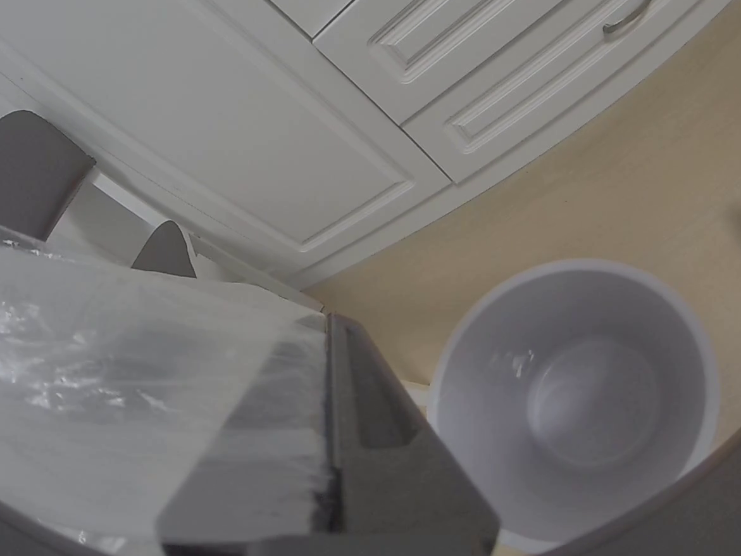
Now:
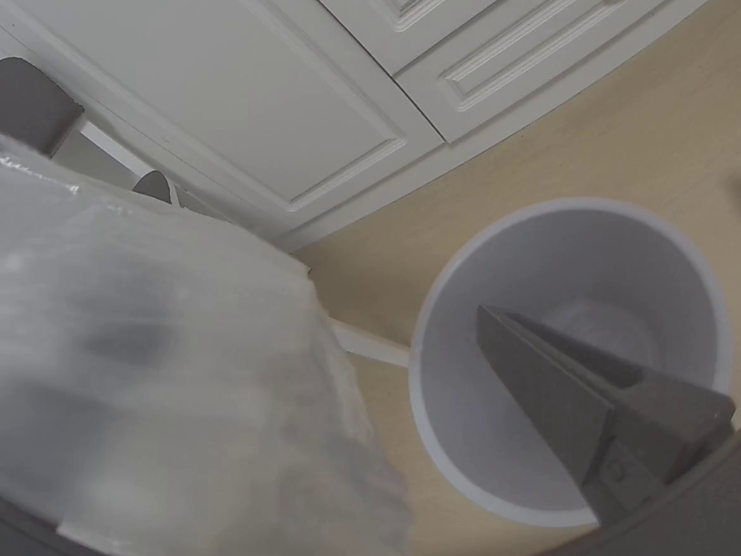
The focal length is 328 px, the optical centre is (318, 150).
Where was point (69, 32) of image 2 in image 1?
[79, 87]
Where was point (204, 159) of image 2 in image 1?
[216, 206]
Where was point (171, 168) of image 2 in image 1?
[184, 215]
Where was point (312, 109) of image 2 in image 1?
[322, 158]
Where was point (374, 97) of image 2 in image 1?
[383, 145]
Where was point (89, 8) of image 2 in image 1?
[98, 65]
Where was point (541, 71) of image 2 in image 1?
[545, 110]
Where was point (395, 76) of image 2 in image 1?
[402, 125]
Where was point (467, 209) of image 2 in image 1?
[476, 247]
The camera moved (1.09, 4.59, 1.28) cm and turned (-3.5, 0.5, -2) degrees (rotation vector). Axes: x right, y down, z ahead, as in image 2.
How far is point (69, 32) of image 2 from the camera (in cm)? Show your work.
In image 1: (79, 87)
Lens distortion: too large to triangulate
Estimated depth: about 43.2 cm
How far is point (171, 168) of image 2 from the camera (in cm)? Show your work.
In image 1: (184, 215)
Lens distortion: too large to triangulate
Estimated depth: about 62.9 cm
